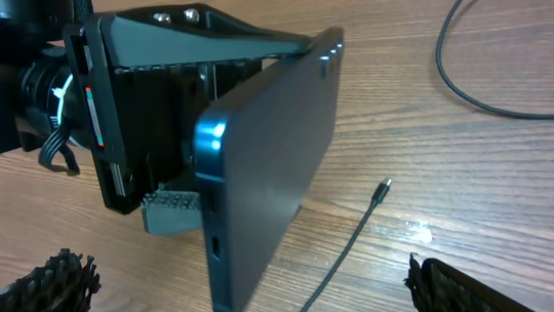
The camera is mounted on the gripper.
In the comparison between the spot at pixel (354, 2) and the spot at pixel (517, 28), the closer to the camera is the spot at pixel (517, 28).
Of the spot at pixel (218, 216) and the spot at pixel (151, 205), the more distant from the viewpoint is the spot at pixel (151, 205).
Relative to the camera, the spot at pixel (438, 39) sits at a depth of 38.4 centimeters.
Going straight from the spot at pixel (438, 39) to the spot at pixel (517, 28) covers 7.9 centimeters.
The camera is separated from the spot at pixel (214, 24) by 15.8 centimeters.
